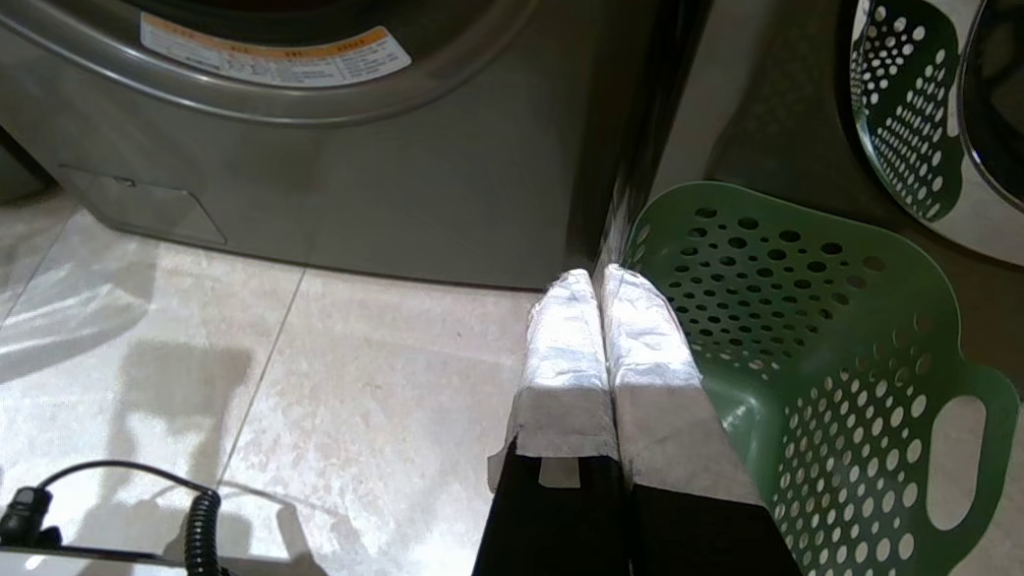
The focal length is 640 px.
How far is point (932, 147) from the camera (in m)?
0.464
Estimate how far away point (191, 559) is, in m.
0.448
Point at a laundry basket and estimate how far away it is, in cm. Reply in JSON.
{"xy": [815, 307], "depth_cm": 65.4}
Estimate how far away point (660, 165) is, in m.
0.601
